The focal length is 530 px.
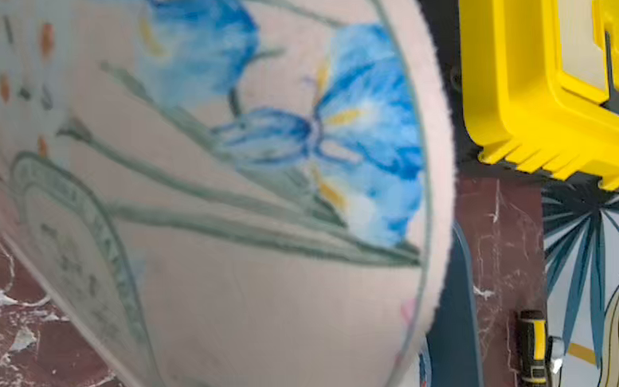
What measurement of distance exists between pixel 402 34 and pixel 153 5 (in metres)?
0.034

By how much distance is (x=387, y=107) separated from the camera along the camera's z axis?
75 mm

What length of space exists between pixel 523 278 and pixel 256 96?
0.656 metres

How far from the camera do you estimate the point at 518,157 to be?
38.9 cm

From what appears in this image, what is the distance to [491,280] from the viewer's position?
61.6 cm

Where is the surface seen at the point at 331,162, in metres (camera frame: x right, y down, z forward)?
(0.003, -0.004, 0.074)

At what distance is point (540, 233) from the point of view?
70.7 cm

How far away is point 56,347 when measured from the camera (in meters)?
0.295

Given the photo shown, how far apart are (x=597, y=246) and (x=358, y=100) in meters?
0.743

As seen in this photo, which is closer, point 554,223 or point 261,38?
point 261,38

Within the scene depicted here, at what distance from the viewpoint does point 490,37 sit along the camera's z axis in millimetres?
354

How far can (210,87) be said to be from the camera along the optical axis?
0.074m

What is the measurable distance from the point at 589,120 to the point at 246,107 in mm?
364

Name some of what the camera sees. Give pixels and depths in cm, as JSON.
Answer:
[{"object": "cream coaster", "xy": [187, 84], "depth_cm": 7.4}]

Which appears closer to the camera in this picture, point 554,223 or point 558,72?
point 558,72

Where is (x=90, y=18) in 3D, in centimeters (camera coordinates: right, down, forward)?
(-3.1, -2.3, 7.5)

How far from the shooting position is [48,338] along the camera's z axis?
29.4 cm
